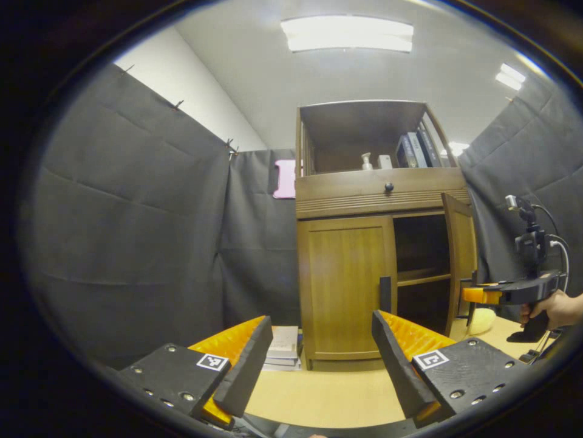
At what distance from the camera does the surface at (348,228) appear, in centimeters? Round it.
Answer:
About 55 centimeters.
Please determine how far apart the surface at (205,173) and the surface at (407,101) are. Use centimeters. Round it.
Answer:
About 127 centimeters.
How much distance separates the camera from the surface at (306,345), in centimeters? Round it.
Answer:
About 49 centimeters.
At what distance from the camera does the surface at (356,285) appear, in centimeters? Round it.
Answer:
About 50 centimeters.
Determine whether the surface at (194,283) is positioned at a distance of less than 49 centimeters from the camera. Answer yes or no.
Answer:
No.
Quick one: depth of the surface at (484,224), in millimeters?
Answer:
About 868 millimeters.
